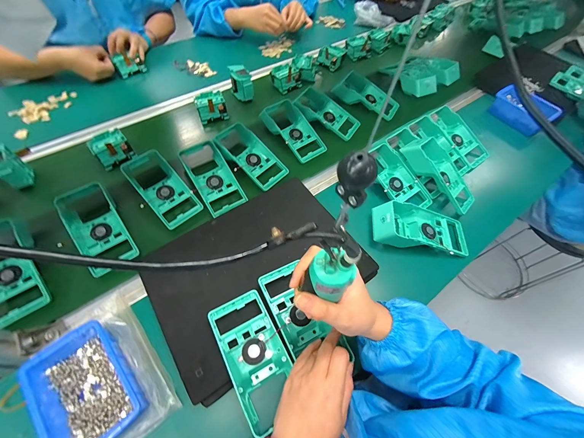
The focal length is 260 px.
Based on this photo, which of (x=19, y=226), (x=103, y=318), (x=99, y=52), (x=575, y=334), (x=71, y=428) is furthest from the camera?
(x=575, y=334)

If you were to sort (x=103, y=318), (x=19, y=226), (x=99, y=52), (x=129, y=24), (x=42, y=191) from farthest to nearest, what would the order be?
(x=129, y=24) > (x=99, y=52) > (x=42, y=191) > (x=19, y=226) > (x=103, y=318)

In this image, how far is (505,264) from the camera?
1338 mm

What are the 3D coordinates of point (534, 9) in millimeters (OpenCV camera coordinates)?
(1034, -893, 1112)

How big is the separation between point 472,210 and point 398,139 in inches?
19.00

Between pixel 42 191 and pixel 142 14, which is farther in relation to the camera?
pixel 142 14

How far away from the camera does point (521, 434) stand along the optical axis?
0.213 m

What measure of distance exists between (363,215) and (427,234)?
126 mm

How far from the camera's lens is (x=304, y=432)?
0.945 feet

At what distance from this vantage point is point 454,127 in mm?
673

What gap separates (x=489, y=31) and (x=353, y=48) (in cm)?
65.0

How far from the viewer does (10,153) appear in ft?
1.729

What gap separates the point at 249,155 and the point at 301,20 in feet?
1.966

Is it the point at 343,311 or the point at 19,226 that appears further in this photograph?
the point at 19,226

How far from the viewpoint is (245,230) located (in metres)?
0.506

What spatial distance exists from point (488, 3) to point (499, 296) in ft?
4.147

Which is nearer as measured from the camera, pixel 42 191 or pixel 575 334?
pixel 42 191

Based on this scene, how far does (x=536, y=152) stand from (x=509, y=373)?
75.8 cm

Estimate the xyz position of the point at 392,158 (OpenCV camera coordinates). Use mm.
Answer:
(228, -138, 591)

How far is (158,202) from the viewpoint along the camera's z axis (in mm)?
529

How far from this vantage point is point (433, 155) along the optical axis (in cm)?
59.1

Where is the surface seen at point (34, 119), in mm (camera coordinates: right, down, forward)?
(-649, -252, 657)

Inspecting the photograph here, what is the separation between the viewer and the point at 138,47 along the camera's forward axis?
780 millimetres
